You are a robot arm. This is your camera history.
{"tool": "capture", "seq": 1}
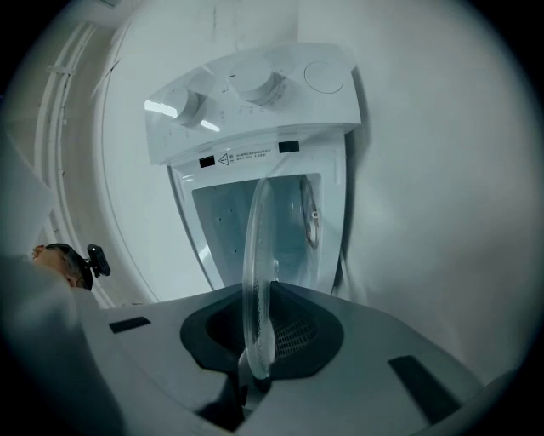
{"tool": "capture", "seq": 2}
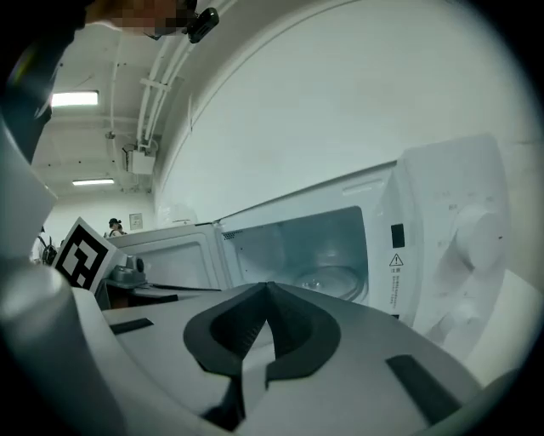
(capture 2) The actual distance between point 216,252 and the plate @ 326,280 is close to 28.9 cm.
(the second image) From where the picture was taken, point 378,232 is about 10.7 cm away.
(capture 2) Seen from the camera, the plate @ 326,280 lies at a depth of 30.2 cm.
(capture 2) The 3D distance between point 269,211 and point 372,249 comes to 14.5 cm.
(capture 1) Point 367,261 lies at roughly 13.7 cm from the camera.
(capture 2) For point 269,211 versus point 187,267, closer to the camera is point 269,211.
